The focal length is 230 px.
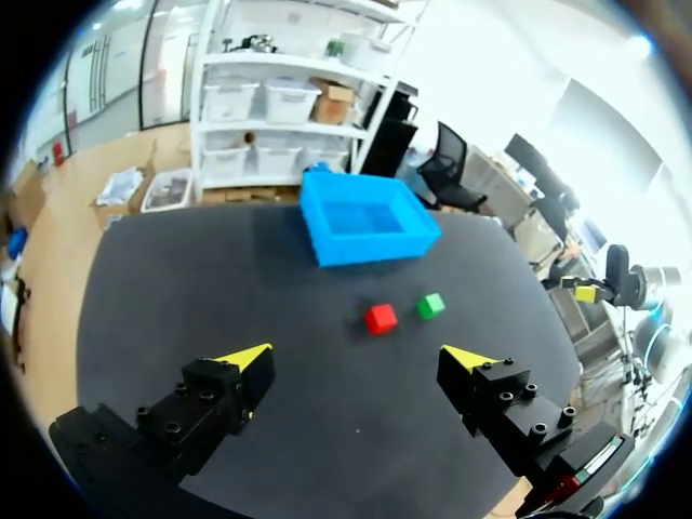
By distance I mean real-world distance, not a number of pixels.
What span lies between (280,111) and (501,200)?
8.283ft

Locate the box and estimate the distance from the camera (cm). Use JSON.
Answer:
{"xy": [372, 245], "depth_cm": 35.6}

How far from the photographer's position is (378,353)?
0.297 meters

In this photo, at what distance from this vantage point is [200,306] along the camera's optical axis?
24.2 cm

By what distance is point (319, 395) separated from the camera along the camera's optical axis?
235 mm

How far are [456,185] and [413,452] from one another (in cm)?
160.6

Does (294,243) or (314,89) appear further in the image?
(314,89)

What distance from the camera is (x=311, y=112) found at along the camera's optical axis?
3.911 feet

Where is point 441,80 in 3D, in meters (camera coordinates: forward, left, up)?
(1.511, -0.806, 1.730)

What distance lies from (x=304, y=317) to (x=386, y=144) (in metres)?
1.648

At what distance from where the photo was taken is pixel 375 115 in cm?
123.0

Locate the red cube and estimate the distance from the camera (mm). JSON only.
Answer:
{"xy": [378, 319], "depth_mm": 299}

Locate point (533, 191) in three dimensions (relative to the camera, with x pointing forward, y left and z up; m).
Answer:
(1.947, -2.053, 0.840)

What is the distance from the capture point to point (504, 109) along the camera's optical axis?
185.8cm

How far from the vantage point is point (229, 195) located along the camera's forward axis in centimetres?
134.1

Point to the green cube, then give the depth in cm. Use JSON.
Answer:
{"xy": [431, 305], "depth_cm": 34.6}

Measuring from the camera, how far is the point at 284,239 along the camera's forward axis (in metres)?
0.365

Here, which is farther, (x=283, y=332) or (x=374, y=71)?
(x=374, y=71)

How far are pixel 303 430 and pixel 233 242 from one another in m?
0.286

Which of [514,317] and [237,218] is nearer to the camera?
[237,218]
